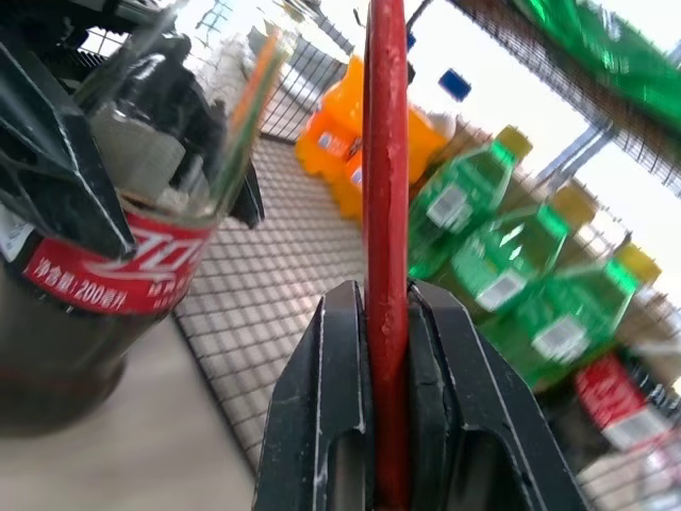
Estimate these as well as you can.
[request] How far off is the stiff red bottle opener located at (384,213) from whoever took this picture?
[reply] About 0.070 m.
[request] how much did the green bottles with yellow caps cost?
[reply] can't tell from the photo
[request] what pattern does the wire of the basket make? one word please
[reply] grid
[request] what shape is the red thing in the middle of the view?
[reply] it's long, thin and straight, like a rod.
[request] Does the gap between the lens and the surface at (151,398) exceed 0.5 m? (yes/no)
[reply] No.
